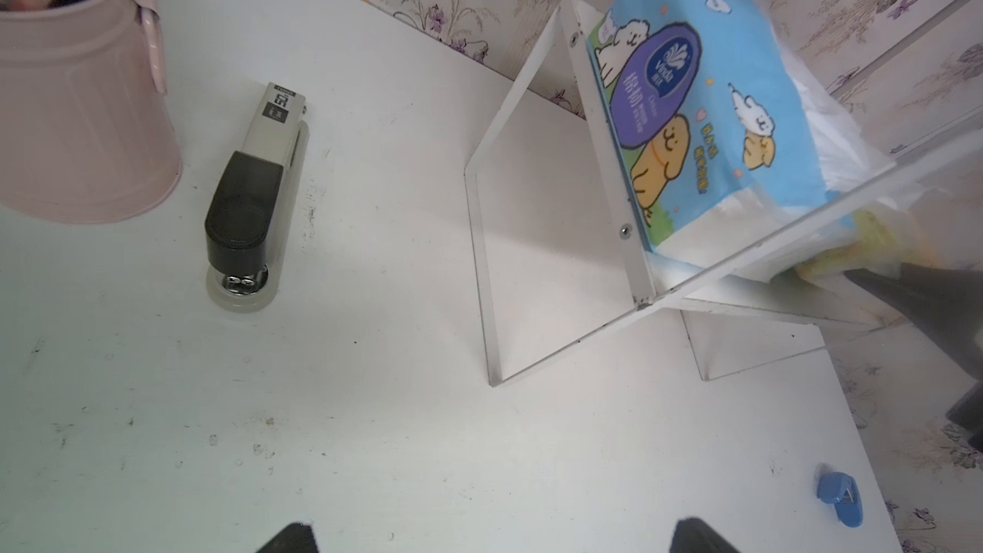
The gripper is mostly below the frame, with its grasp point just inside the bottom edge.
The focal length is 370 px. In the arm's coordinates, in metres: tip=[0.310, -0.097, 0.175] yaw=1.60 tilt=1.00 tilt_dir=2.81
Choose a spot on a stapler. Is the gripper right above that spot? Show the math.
Stapler: at (250, 211)
Where the gripper would land: (365, 525)
Gap right in the picture ≈ -0.092 m
Gap up in the picture ≈ 0.144 m
Picture right, in the arm's axes = (cos(yaw), sin(yaw)) = (cos(1.60), sin(1.60)) = (-0.029, 1.000)
Picture up, in the arm's axes = (-sin(yaw), cos(yaw)) = (-1.000, -0.029)
Move = gap right × picture right + gap up × picture up = -0.092 × (-0.029, 1.000) + 0.144 × (-1.000, -0.029) = (-0.141, -0.096) m
Goal = tip + move = (0.310, -0.097) + (-0.141, -0.096) = (0.169, -0.193) m
Distance to move = √((-0.141)² + (-0.096)²) = 0.171 m
Lined up (within 0.02 m)? 0.171 ≥ 0.02, so no
